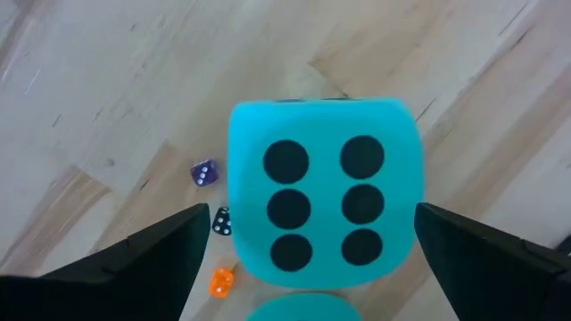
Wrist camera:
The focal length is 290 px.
Q1. Which word wrongly describes where the teal die @ 326,154 is relative to the orange die @ 223,277, left or right?
A. left
B. right
A1. A

Q2. Scrolling through this picture from its upper end, which of the teal die @ 326,154 or the orange die @ 223,277 do you come across first?
A. the teal die
B. the orange die
A2. A

Q3. With y pointing up, when moving the mouse from the orange die @ 223,277 to the teal die @ 326,154, is the vertical offset negative or positive?
A. positive
B. negative
A3. A

Q4. Measuring horizontal pixel position from the image's left edge, is the teal die @ 326,154 farther from that edge than the orange die @ 223,277?
A. yes
B. no
A4. A

